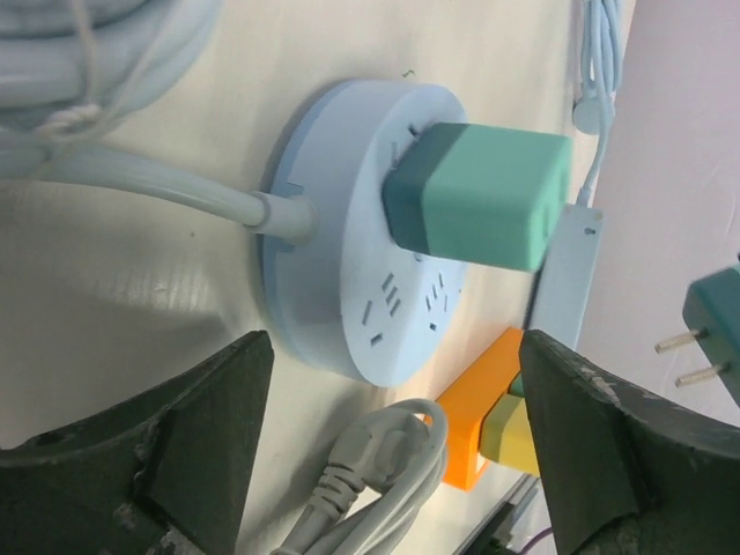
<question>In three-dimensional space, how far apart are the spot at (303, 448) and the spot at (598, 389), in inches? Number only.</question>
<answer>5.1</answer>
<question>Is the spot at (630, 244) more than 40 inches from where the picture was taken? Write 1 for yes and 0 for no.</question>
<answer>0</answer>
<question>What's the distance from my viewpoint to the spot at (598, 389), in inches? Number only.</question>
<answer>3.7</answer>
